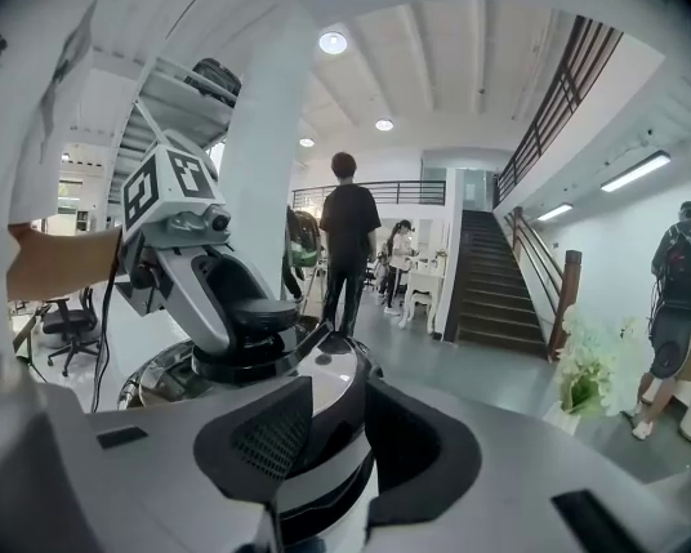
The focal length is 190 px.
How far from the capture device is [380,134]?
5.97 m

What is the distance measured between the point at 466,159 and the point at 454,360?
6702 millimetres

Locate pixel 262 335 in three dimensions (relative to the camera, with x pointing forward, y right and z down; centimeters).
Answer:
(13.7, -6.3, 4.5)

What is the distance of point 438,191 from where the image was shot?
5.76 meters

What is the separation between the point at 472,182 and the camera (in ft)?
18.07

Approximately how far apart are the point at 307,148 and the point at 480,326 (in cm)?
795.6

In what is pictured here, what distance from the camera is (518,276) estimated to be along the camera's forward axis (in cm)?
273.0

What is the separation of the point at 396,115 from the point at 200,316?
812.0cm

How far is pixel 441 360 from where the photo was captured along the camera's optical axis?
5.754 ft

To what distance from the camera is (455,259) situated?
6.821ft

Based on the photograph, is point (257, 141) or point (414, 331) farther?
point (414, 331)

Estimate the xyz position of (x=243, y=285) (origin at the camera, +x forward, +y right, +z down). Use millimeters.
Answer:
(192, -109, 9)

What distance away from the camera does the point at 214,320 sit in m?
0.12

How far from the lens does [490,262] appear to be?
314.6 centimetres

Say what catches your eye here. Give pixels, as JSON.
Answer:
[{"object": "silver-and-black handle", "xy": [335, 427]}]

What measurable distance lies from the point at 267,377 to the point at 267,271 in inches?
30.50

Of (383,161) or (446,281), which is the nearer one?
(446,281)

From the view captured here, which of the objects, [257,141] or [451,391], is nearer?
[257,141]
